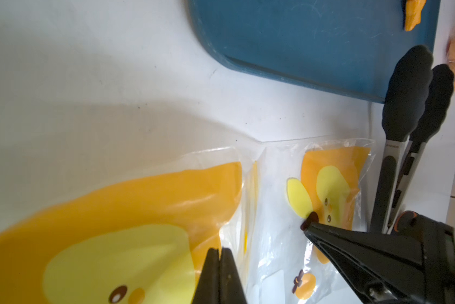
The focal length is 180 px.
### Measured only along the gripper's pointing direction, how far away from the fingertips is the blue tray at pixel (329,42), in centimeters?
12.2

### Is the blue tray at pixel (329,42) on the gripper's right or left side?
right

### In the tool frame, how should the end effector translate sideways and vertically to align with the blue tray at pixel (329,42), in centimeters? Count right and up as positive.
9.7, 9.9

